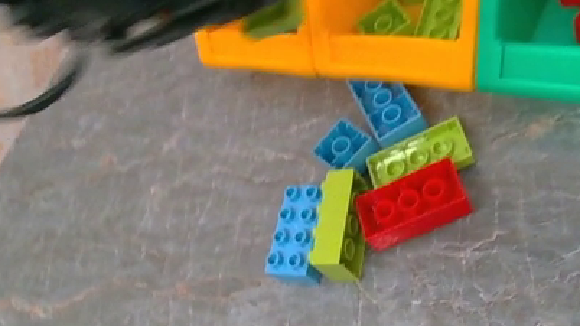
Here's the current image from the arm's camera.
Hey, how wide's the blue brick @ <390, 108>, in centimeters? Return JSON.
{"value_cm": 3.2}
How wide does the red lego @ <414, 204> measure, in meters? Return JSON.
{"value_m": 0.037}
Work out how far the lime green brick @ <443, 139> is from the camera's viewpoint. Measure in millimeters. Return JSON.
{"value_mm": 352}
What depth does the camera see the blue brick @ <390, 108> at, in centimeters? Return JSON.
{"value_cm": 36.8}
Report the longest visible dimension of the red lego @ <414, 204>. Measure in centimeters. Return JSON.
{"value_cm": 6.4}
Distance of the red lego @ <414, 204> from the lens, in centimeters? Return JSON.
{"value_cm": 33.2}
